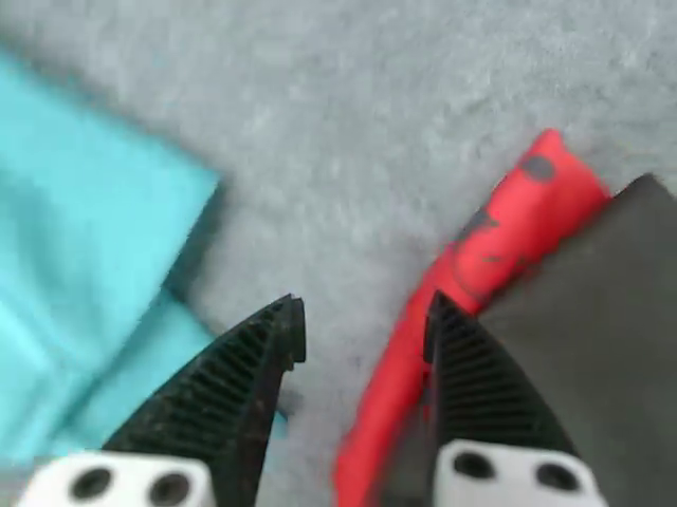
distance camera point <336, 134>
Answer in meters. Approximately 0.158 meters.
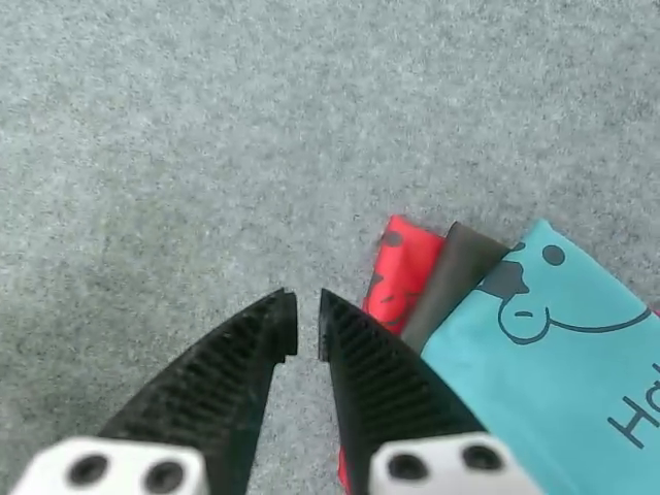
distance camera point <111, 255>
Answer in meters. Approximately 0.255 meters.
